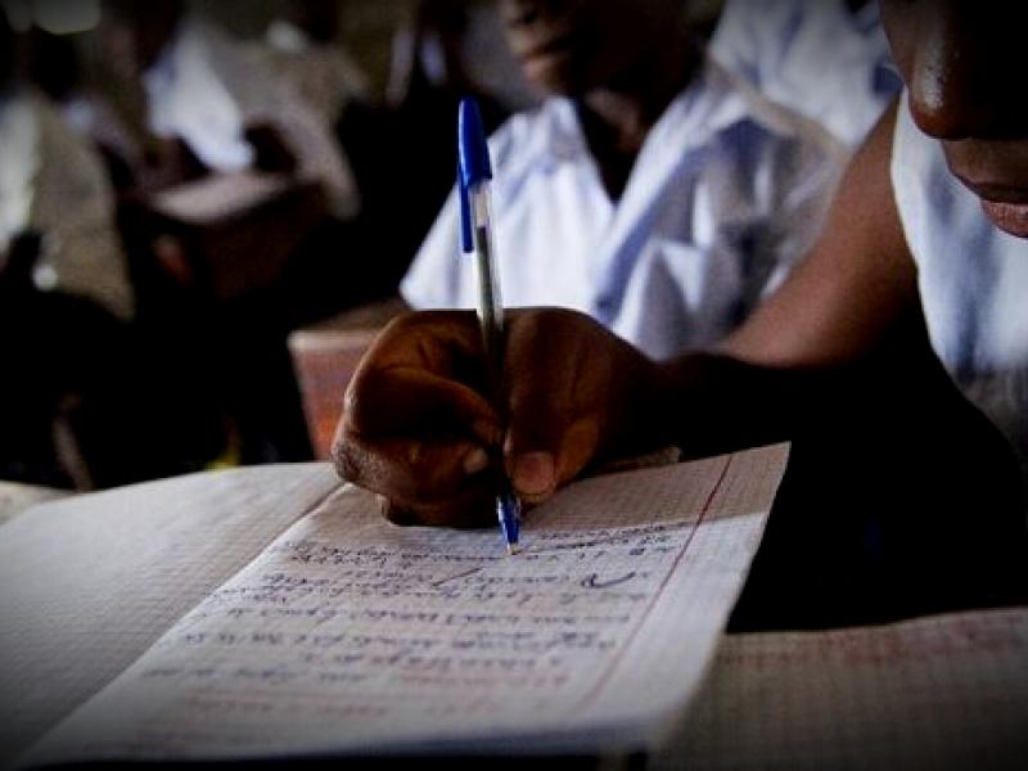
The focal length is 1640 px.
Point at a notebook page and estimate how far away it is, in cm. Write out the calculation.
Pixel: (449, 631)
Edge pixels: (32, 754), (752, 554)
Span in the image = √((752 - 32)² + (754 - 554)²) = 747 px
True span ≈ 22.3 cm
Distance = focal length × true span / span in the image = 1640 × 22.3 / 747 = 49.0 cm
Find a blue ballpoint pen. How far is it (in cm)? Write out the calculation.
Pixel: (488, 283)
Edge pixels: (465, 98), (512, 553)
Span in the image = √((512 - 465)² + (553 - 98)²) = 457 px
True span ≈ 15.9 cm
Distance = focal length × true span / span in the image = 1640 × 15.9 / 457 = 57.1 cm
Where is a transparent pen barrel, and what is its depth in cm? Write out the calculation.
Pixel: (486, 275)
Edge pixels: (478, 185), (496, 375)
Span in the image = √((496 - 478)² + (375 - 185)²) = 191 px
True span ≈ 6.8 cm
Distance = focal length × true span / span in the image = 1640 × 6.8 / 191 = 58.4 cm
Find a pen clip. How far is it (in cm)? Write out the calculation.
Pixel: (470, 165)
Edge pixels: (468, 251), (472, 99)
Span in the image = √((472 - 468)² + (251 - 99)²) = 152 px
True span ≈ 5.3 cm
Distance = focal length × true span / span in the image = 1640 × 5.3 / 152 = 57.2 cm
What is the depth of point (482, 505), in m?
0.592
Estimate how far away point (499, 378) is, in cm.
61.9
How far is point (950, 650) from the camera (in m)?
0.467
